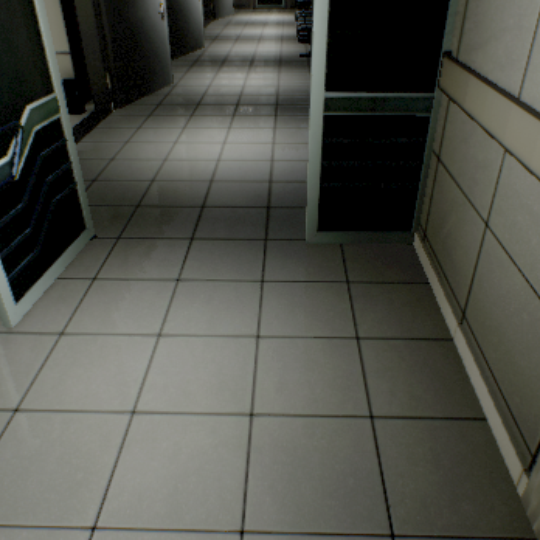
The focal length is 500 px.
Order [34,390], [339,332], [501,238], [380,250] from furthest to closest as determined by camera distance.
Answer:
[380,250]
[339,332]
[34,390]
[501,238]

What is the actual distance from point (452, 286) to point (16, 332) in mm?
2253

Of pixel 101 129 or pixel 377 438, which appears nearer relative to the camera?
pixel 377 438

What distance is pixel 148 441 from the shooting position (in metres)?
1.98

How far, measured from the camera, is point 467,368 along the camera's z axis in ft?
7.49

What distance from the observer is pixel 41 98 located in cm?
271

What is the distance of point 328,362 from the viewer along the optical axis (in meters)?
2.35

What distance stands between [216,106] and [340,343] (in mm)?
4613

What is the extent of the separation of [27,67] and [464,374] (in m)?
2.65

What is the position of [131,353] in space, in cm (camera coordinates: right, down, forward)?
(-67, 40, 242)

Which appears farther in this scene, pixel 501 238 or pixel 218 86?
pixel 218 86

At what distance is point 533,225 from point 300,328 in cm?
122

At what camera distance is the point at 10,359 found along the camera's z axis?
239 cm

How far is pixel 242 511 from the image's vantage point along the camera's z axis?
173 centimetres

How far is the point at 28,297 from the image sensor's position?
2.68 metres

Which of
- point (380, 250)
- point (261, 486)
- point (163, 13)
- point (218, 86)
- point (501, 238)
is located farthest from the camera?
point (218, 86)

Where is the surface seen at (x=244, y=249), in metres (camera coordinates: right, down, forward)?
(-0.17, -0.14, 3.25)

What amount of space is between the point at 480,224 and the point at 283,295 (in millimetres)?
1109

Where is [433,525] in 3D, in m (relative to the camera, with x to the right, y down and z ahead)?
(0.55, 0.86, 1.69)

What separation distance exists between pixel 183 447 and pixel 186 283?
116cm

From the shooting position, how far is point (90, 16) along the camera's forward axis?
17.9 feet

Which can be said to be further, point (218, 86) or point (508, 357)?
point (218, 86)

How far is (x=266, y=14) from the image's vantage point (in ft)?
50.2
